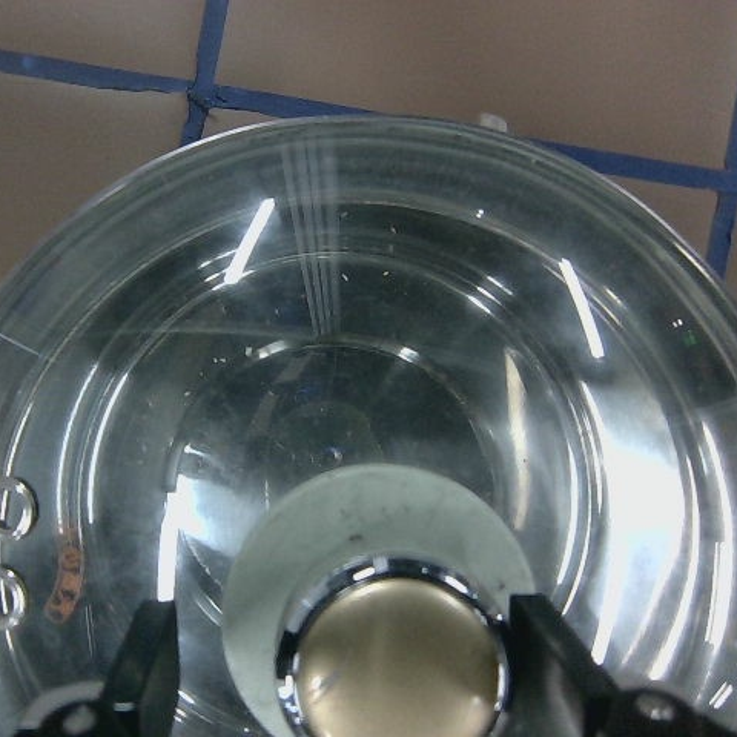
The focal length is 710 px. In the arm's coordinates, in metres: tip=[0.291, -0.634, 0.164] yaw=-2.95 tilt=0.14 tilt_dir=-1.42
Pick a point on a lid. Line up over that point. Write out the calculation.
Lid: at (432, 307)
Going straight down, the gripper lands at: (339, 625)
Error right in the image ~ 0.041 m
Error up in the image ~ 0.082 m
Image right, in the arm's axes = (cos(yaw), sin(yaw)) = (cos(-2.95), sin(-2.95)) = (-0.982, -0.190)
Image up, in the arm's axes = (-sin(yaw), cos(yaw)) = (0.190, -0.982)
Move = error right * image right + error up * image up = 0.041 * (-0.982, -0.190) + 0.082 * (0.190, -0.982) = (-0.025, -0.088) m
Goal = tip + move = (0.291, -0.634) + (-0.025, -0.088) = (0.266, -0.722) m
Distance to move = sqrt((-0.025)**2 + (-0.088)**2) = 0.091 m
Lined up before the move (within 0.02 m)? 0.091 >= 0.02, so no
